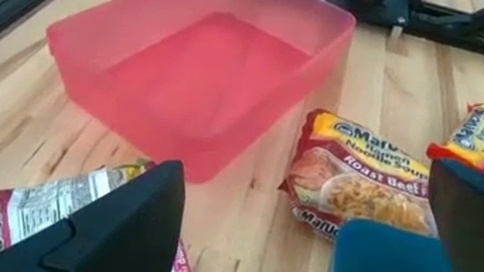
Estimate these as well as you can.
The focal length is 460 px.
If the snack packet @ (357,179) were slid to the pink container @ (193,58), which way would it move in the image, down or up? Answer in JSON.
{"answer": "up"}
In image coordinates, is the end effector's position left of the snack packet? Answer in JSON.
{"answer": true}
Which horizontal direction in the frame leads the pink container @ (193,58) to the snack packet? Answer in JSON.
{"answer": "right"}
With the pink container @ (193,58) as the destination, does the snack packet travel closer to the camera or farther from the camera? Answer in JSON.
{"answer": "farther"}
